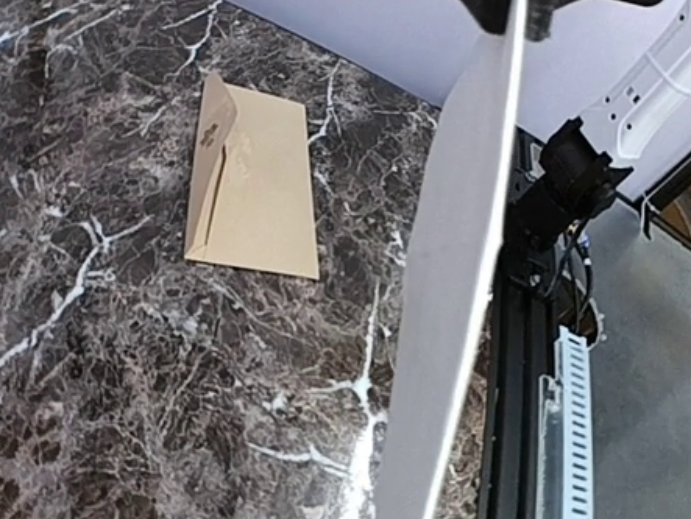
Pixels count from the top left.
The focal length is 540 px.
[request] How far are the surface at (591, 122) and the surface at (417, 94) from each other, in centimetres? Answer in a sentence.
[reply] The surface at (591, 122) and the surface at (417, 94) sit about 30.4 cm from each other.
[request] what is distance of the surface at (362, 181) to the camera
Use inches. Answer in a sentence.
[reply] Seen from the camera, the surface at (362, 181) lies at a depth of 20.6 in.
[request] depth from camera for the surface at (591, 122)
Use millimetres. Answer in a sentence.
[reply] The depth of the surface at (591, 122) is 467 mm.
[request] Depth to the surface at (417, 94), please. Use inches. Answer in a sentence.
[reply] The range from the camera to the surface at (417, 94) is 28.3 in.
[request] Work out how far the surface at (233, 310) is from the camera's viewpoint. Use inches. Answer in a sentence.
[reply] The range from the camera to the surface at (233, 310) is 15.0 in.
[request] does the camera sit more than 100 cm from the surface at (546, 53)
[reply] no
